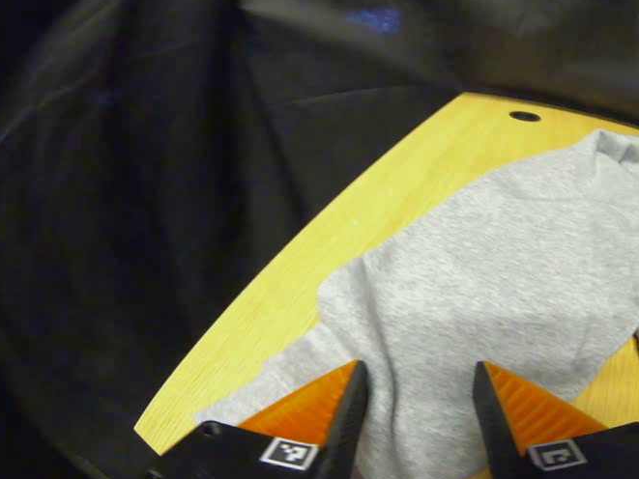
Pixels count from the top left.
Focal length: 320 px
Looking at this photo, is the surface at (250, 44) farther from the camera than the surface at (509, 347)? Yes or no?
Yes.
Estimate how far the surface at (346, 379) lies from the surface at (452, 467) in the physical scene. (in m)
0.067 m
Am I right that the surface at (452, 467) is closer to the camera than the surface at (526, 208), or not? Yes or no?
Yes.
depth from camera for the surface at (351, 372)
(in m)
Close to 0.127 m.
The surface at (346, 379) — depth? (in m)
I'd say 0.121 m.
